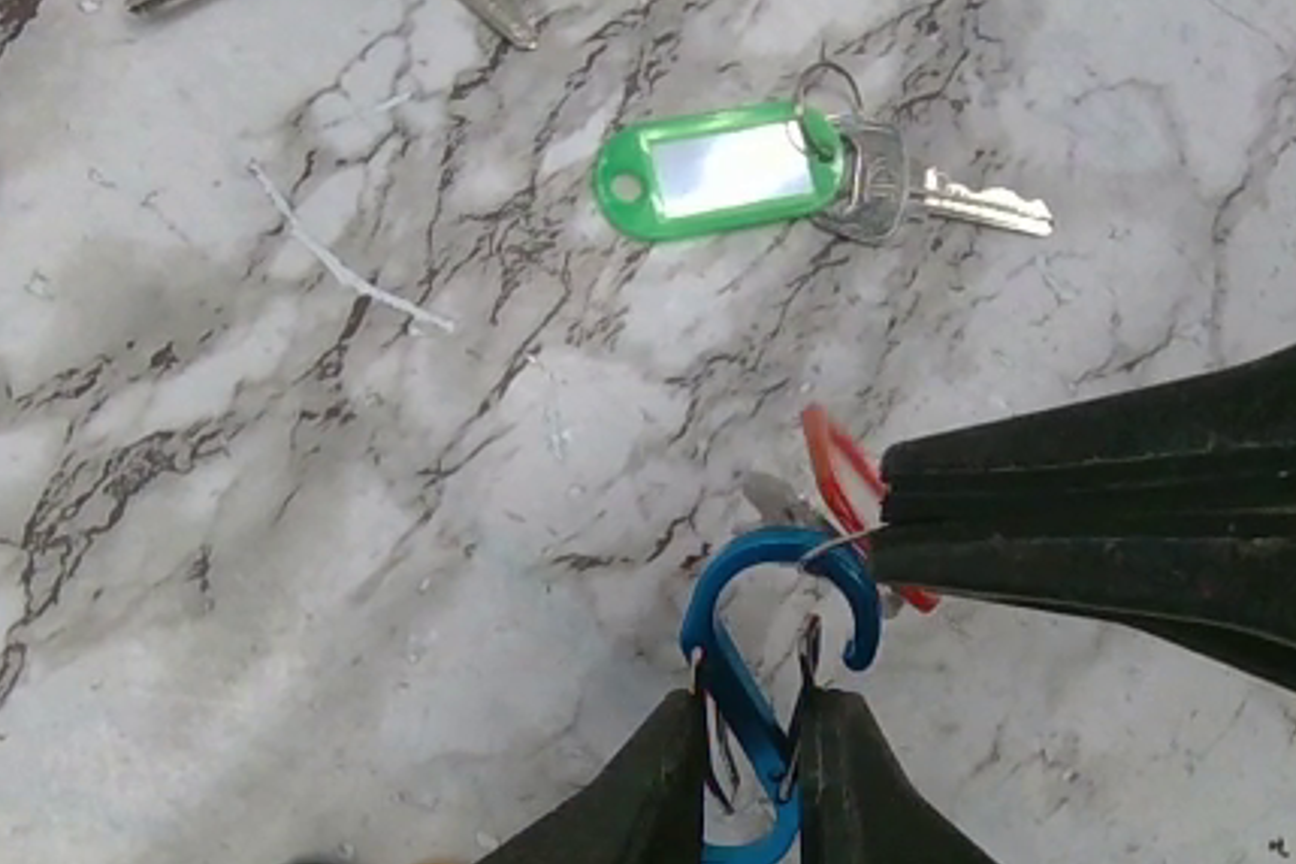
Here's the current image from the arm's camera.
**Planning a pinch grasp on the green-tagged key at x=726, y=170: how wide is it? Use cm.**
2.2 centimeters

**Judging from the image, how far is the green-tagged key at x=726, y=170 from the blue clip at x=726, y=678? Use cm.**
12.3 centimeters

**Of the two, the blue clip at x=726, y=678 and the red clip at x=826, y=442, which is closest to the camera?**
the blue clip

**How long is the green-tagged key at x=726, y=170 physically? Use cm.**
4.8 centimeters

